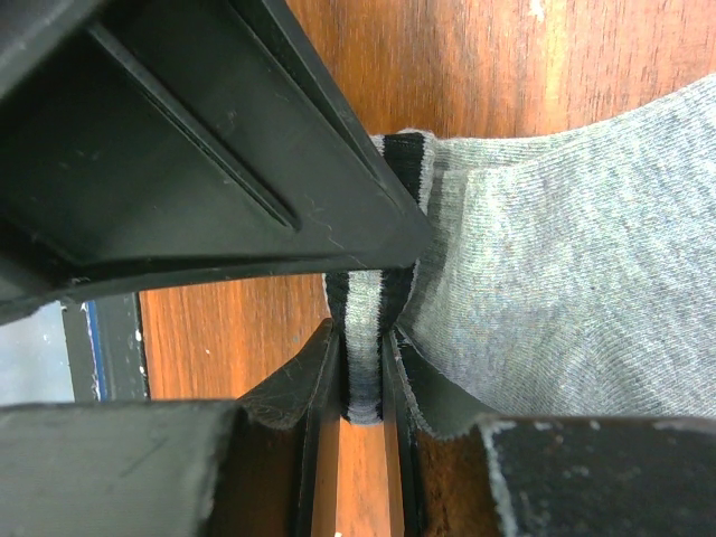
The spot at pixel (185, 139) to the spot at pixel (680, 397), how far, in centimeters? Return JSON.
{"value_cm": 12.0}
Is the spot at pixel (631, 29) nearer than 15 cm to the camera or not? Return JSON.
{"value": true}
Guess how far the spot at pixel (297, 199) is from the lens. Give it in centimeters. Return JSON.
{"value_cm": 9.3}
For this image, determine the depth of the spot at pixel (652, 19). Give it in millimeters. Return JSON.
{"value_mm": 98}
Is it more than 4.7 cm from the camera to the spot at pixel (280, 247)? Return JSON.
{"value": true}
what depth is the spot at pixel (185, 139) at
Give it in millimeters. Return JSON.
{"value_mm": 80}
